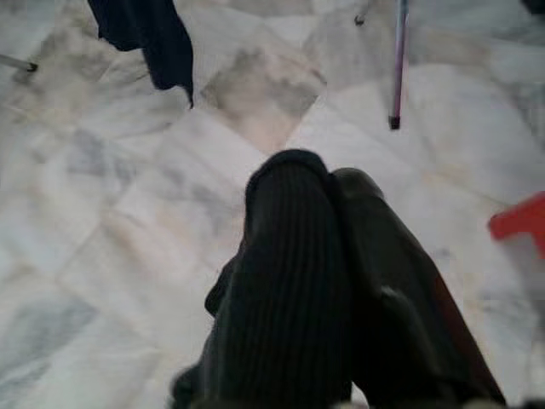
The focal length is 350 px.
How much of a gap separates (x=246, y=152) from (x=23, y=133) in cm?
65.0

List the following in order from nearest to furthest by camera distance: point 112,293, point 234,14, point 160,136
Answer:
point 112,293
point 160,136
point 234,14

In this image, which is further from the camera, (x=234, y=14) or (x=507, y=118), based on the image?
(x=234, y=14)

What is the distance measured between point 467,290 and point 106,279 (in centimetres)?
78.0

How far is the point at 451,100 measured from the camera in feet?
2.97

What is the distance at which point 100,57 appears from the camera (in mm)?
1090

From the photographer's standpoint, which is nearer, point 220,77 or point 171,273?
point 171,273

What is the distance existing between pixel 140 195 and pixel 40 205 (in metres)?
0.26

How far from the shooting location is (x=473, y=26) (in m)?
1.01

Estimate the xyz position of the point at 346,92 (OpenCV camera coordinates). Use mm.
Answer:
(196, -294, 939)

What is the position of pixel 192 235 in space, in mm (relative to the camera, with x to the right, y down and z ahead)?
(-190, 81, 799)

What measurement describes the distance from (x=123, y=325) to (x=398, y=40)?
0.87m

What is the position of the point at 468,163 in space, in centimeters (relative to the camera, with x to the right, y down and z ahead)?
(47.4, -9.1, 83.7)

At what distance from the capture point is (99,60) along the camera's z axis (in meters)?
1.08

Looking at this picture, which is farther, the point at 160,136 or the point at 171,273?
the point at 160,136

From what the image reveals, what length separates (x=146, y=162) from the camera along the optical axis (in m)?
0.90

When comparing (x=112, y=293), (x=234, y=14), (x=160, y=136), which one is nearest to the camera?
(x=112, y=293)

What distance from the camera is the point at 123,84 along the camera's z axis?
1.02 metres

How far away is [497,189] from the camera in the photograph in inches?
31.93

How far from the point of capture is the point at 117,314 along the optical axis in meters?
0.74

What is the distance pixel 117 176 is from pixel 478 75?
99.8cm

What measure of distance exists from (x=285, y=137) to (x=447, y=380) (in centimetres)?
83.4

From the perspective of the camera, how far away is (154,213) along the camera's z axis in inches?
32.72
